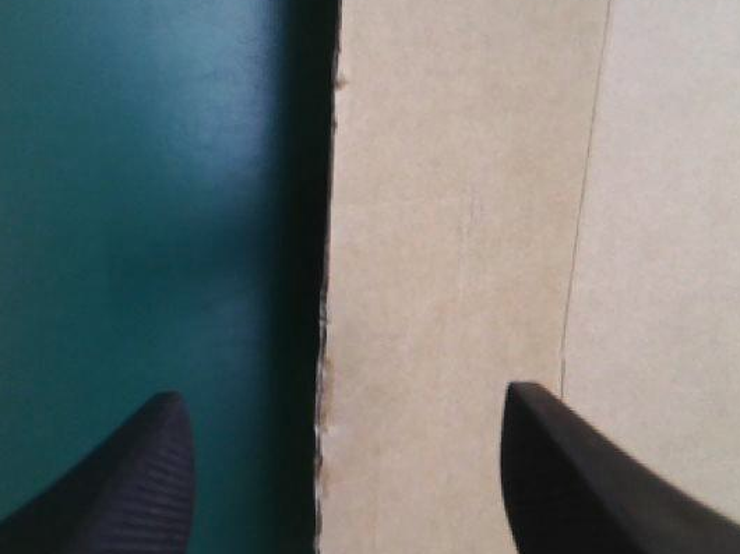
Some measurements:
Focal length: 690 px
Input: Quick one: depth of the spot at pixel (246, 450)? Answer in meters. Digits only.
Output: 0.201
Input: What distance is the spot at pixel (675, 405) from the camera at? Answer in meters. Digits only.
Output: 0.243
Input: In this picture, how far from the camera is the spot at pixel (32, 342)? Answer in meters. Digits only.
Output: 0.176
